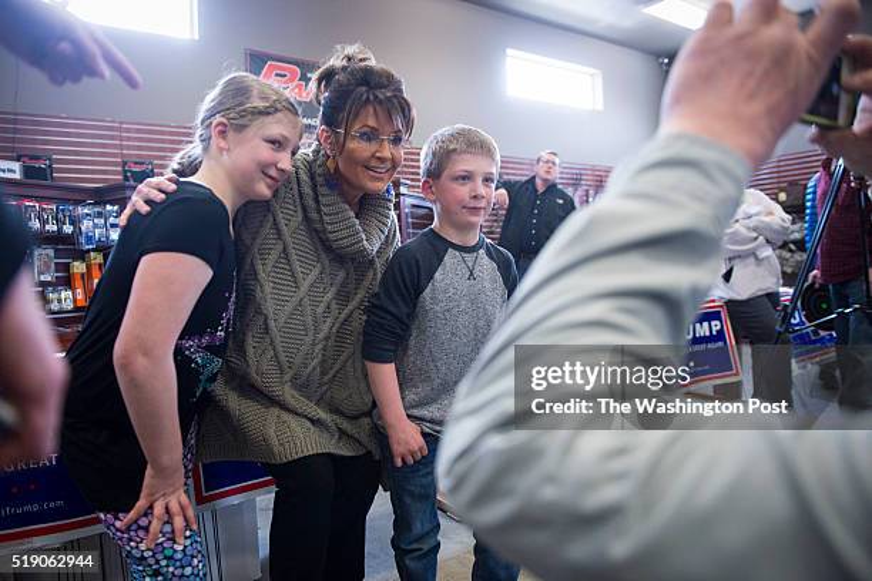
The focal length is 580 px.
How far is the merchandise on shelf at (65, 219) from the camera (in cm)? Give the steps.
Opposite edges: (65, 204), (67, 235)
Real size ≈ 23.5 cm
Size in the image = √((67 − 65)² + (235 − 204)²) = 31 px
Distance from the camera = focal length × real size / size in the image = 580 × 23.5 / 31 = 439.7 cm
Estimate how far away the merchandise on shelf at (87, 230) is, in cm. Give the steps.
Opposite edges: (84, 204), (87, 249)
Real size ≈ 34.4 cm
Size in the image = √((87 − 84)² + (249 − 204)²) = 45 px
Distance from the camera = focal length × real size / size in the image = 580 × 34.4 / 45 = 443.4 cm
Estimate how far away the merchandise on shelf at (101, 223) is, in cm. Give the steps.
Opposite edges: (97, 205), (102, 245)
Real size ≈ 31.5 cm
Size in the image = √((102 − 97)² + (245 − 205)²) = 40 px
Distance from the camera = focal length × real size / size in the image = 580 × 31.5 / 40 = 456.8 cm
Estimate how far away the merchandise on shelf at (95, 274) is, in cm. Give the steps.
Opposite edges: (87, 253), (87, 304)
Real size ≈ 39.4 cm
Size in the image = 304 − 253 = 51 px
Distance from the camera = focal length × real size / size in the image = 580 × 39.4 / 51 = 448.1 cm
